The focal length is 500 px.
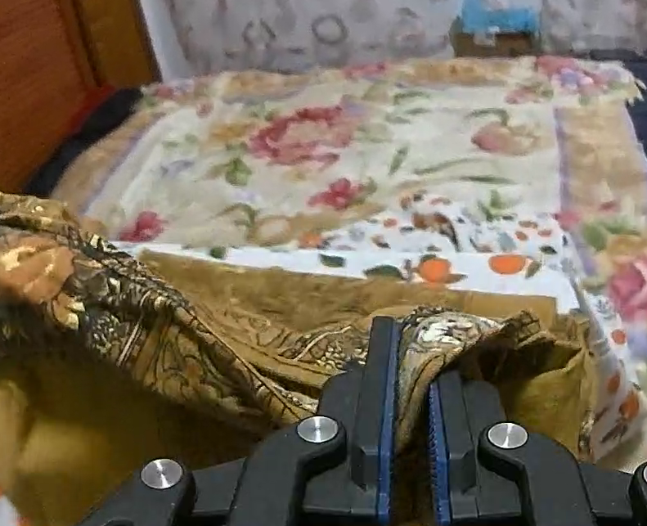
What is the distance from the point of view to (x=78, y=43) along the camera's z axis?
3.959 feet

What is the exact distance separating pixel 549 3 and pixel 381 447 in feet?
6.427

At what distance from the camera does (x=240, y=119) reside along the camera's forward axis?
1245 millimetres

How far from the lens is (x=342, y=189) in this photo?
0.885 metres

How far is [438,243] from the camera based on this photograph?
1.961 ft

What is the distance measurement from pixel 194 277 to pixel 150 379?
154 millimetres

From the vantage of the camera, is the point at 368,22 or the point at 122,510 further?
the point at 368,22

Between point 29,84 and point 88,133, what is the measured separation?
218mm

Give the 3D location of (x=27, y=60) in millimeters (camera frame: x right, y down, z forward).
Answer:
(-784, -478, 1057)

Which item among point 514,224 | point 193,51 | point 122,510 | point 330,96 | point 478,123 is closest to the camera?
point 122,510

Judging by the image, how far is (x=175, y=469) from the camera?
0.239ft

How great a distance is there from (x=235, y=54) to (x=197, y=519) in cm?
229.1

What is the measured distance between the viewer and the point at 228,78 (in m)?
1.402

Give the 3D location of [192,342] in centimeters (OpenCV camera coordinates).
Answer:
(-4.1, 2.5, 15.4)

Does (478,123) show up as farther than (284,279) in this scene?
Yes

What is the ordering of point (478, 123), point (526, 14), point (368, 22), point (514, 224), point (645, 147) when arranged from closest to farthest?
point (514, 224), point (645, 147), point (478, 123), point (526, 14), point (368, 22)

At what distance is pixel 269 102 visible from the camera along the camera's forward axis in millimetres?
1286

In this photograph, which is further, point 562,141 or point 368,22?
point 368,22

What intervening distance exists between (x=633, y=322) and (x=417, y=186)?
0.442m

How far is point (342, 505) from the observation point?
0.070 meters

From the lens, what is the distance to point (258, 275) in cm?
29.5

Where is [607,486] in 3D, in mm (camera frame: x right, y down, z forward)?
(43, 37, 65)

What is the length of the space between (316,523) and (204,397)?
0.087 m
